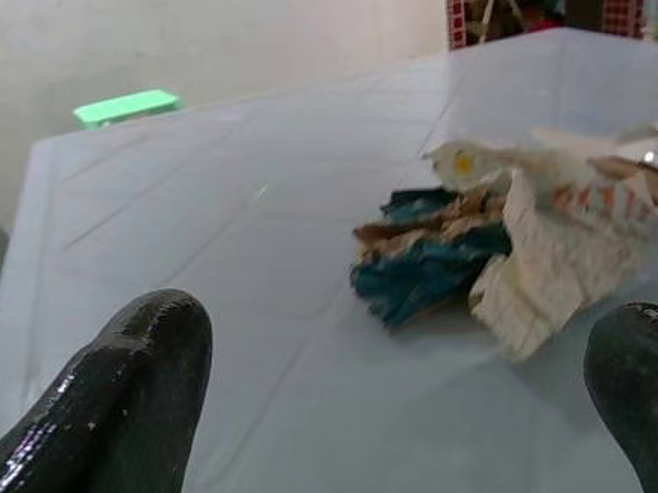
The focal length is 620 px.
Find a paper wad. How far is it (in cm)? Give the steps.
Location: (582, 229)
Edges: (480, 146), (599, 298)
Apparent span = √((599 − 480)² + (298 − 146)²) = 193 px
Real span ≈ 8.8 cm
Depth = focal length × real span / apparent span = 620 × 8.8 / 193 = 28.3 cm
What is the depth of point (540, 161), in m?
0.284
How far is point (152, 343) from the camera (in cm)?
7.6
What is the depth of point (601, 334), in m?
0.100
